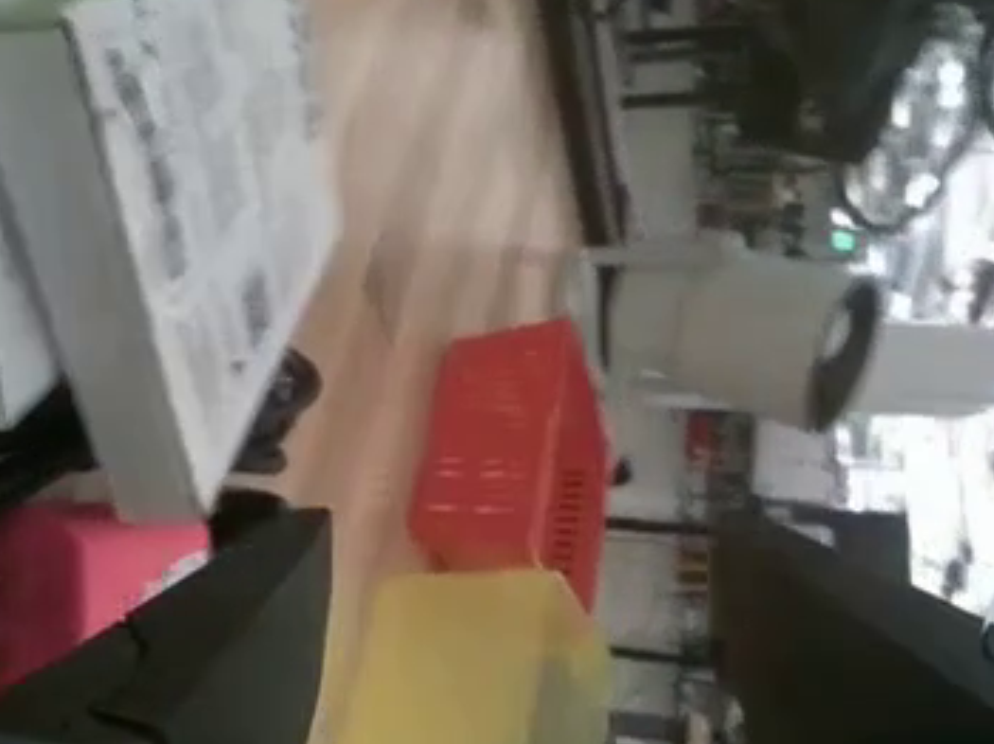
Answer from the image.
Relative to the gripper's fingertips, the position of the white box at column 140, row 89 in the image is higher.
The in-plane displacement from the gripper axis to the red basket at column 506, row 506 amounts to 16 millimeters to the right and 120 millimeters down.
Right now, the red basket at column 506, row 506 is 261 millimeters from the gripper tips.
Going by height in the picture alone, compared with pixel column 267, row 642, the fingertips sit higher.
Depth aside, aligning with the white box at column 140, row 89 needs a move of 54 millimeters to the left and 49 millimeters up.
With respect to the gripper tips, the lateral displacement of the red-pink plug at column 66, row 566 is 73 millimeters to the left.
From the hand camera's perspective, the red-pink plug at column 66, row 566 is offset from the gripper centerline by 27 millimeters down.
